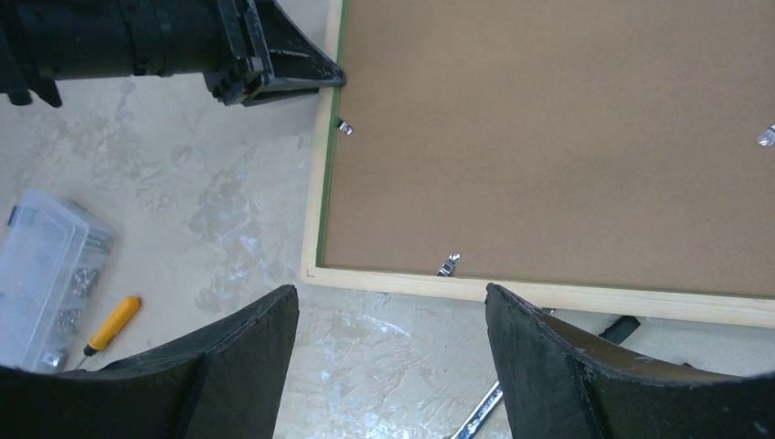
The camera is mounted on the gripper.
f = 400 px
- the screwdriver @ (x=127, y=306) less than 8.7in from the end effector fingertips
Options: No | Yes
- No
